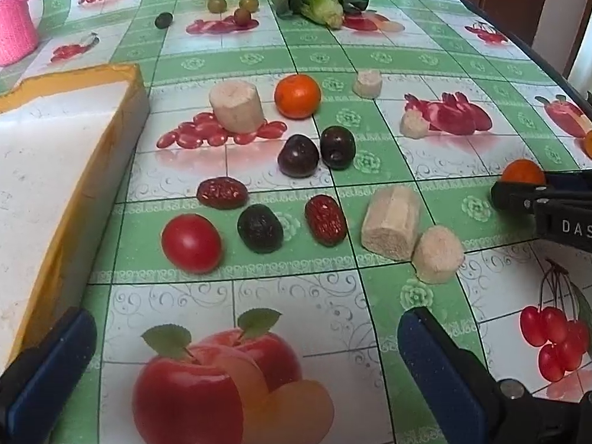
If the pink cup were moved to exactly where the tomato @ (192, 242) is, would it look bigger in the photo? yes
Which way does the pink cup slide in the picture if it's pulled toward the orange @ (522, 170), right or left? right
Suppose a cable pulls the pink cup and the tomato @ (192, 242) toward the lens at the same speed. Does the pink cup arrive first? no
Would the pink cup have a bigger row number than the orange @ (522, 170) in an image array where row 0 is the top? no
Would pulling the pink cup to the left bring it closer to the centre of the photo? no
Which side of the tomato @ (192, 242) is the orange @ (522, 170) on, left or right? right
